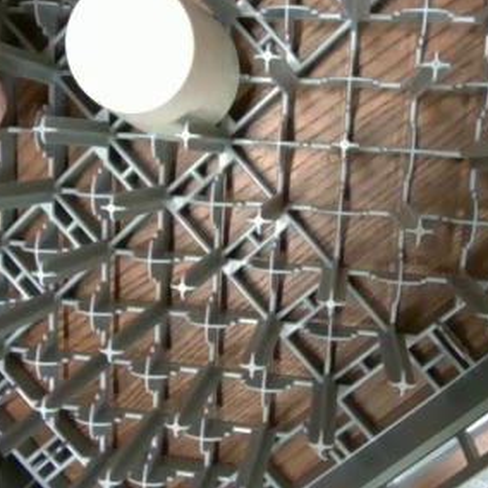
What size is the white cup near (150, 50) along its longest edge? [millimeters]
93 millimetres
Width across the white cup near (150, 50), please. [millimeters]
57 millimetres
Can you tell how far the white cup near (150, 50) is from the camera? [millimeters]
238 millimetres
